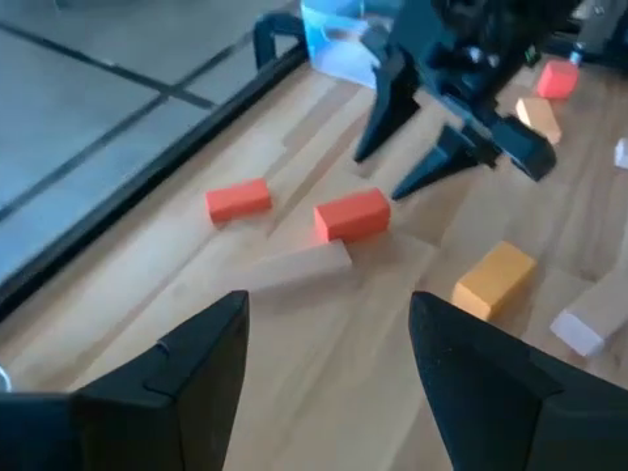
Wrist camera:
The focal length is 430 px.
Operator: Find the distance between the point at (387,250) and the camera.
Robot: The depth is 14.9 inches.
Operator: Of the two, the point at (578,339) and the point at (7,47), which is closest to the camera?
Robot: the point at (578,339)
Operator: Please determine whether the point at (192,414) is closer to the camera than the point at (394,292). Yes or no?
Robot: Yes.
Operator: whether the point at (90,336) is farther from the viewer than the point at (185,109)
Yes or no?
Robot: No.
Operator: How far apart, point to point, are the point at (90,336) and the point at (192,414)?
Robot: My estimate is 12.6 inches.
